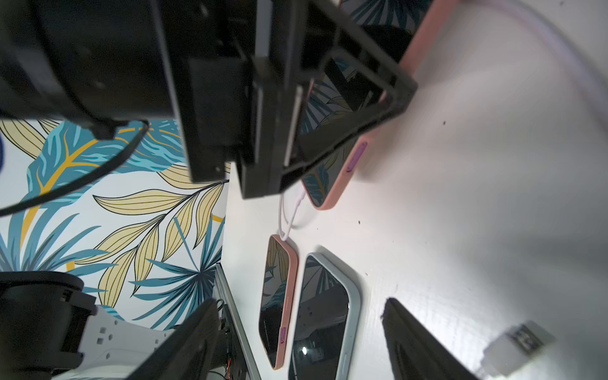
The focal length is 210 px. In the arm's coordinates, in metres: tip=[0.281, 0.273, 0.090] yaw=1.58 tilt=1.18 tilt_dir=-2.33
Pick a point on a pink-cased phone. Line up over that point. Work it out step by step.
Pink-cased phone: at (429, 30)
Spot straight below the gripper: (412, 291)
Gap right in the picture ≈ 0.055 m
Gap up in the picture ≈ 0.103 m
Picture right, in the arm's axes = (cos(yaw), sin(yaw)) = (cos(1.58), sin(1.58)) = (-0.009, 1.000)
Picture up, in the arm's axes = (-sin(yaw), cos(yaw)) = (-1.000, -0.009)
Move = gap right × picture right + gap up × picture up = 0.055 × (-0.009, 1.000) + 0.103 × (-1.000, -0.009) = (-0.103, 0.054) m
Goal = tip + move = (0.281, 0.273) + (-0.103, 0.054) = (0.178, 0.327) m
Length of the move = √((-0.103)² + 0.054²) = 0.116 m
Lined up already (within 0.02 m)? 0.116 ≥ 0.02, so no
